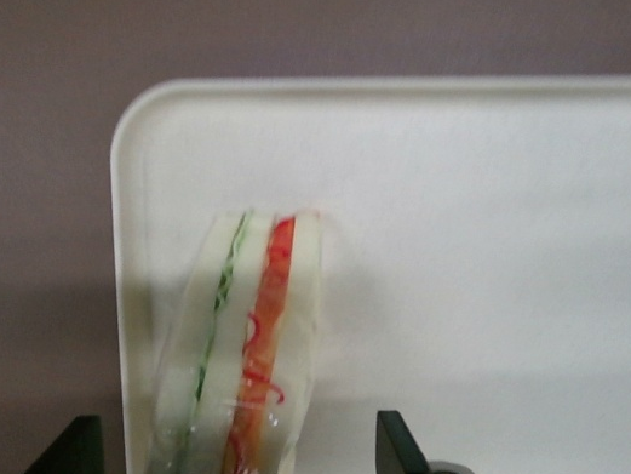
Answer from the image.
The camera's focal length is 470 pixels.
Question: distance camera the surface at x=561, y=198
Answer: 212 millimeters

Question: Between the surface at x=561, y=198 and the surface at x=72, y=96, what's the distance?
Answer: 226 millimeters

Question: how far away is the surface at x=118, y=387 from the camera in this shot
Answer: 224 millimeters

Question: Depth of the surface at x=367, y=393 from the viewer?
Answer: 219 millimeters

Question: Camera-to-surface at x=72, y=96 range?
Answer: 215 millimeters

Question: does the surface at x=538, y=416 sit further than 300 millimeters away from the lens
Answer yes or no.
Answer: no

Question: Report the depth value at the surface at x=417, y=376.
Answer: 219 millimeters

